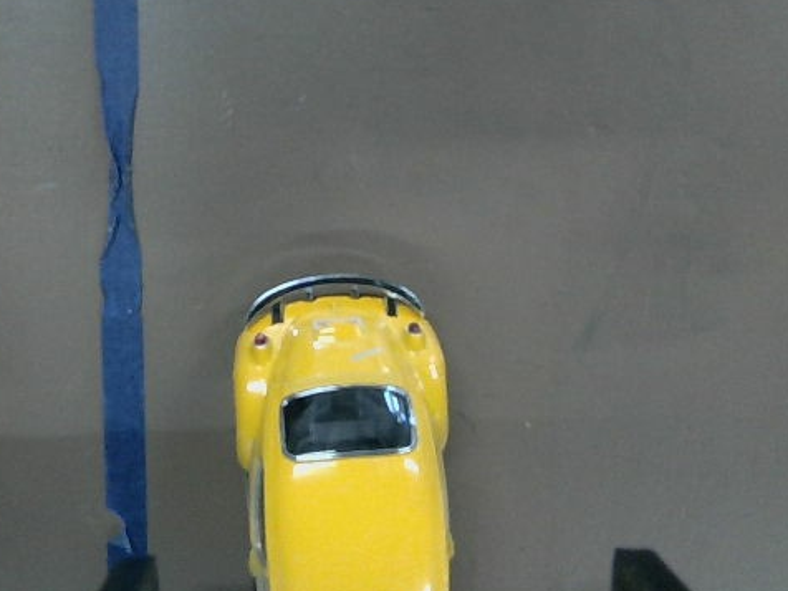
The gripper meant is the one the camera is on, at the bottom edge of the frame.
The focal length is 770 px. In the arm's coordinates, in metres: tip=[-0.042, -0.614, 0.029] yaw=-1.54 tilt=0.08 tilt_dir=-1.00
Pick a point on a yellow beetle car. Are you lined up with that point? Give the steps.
Yellow beetle car: at (350, 528)
Going straight down, the gripper lands at: (379, 573)
Gap right in the image ≈ -0.007 m
Gap up in the image ≈ 0.013 m
Image right, in the arm's axes = (cos(yaw), sin(yaw)) = (cos(-1.54), sin(-1.54)) = (0.031, -1.000)
Image up, in the arm's axes = (-sin(yaw), cos(yaw)) = (1.000, 0.031)
Move = gap right × image right + gap up × image up = -0.007 × (0.031, -1.000) + 0.013 × (1.000, 0.031) = (0.013, 0.007) m
Goal = tip + move = (-0.042, -0.614) + (0.013, 0.007) = (-0.029, -0.607) m
Length of the move = √(0.013² + 0.007²) = 0.015 m
Lined up (within 0.02 m)? 0.015 < 0.02, so yes
